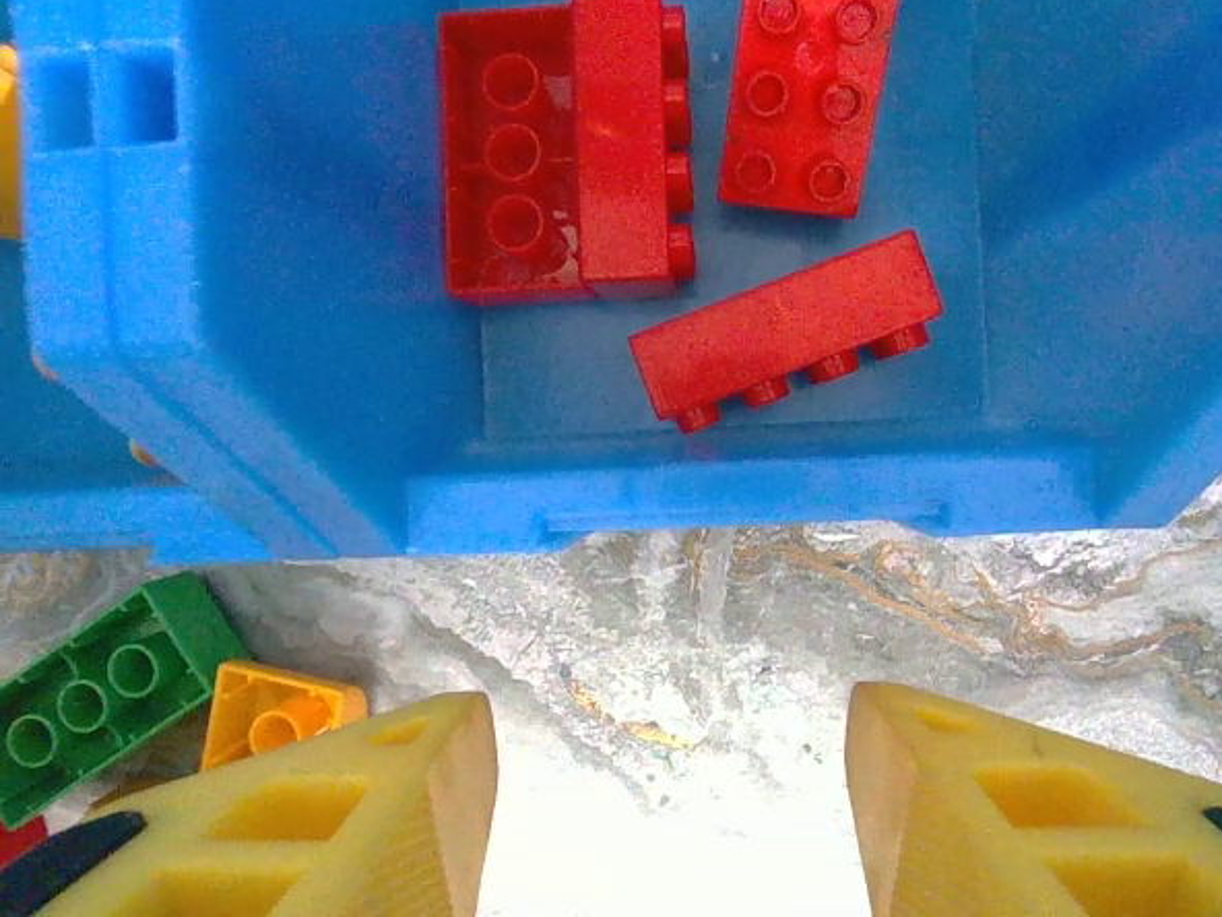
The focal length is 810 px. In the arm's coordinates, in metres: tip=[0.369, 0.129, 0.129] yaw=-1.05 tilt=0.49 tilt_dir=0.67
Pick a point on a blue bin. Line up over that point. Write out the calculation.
Blue bin: at (744, 504)
Spot straight below the gripper: (706, 579)
Offset right in the picture ≈ 0.010 m
Offset up in the picture ≈ 0.022 m
Picture right, in the arm's axes = (cos(yaw), sin(yaw)) = (cos(-1.05), sin(-1.05)) = (0.498, -0.867)
Picture up, in the arm's axes = (-sin(yaw), cos(yaw)) = (0.867, 0.498)
Move = offset right × picture right + offset up × picture up = 0.010 × (0.498, -0.867) + 0.022 × (0.867, 0.498) = (0.024, 0.002) m
Goal = tip + move = (0.369, 0.129) + (0.024, 0.002) = (0.393, 0.131) m
Distance to move = √(0.024² + 0.002²) = 0.024 m
Already lined up (within 0.02 m)? 0.024 ≥ 0.02, so no
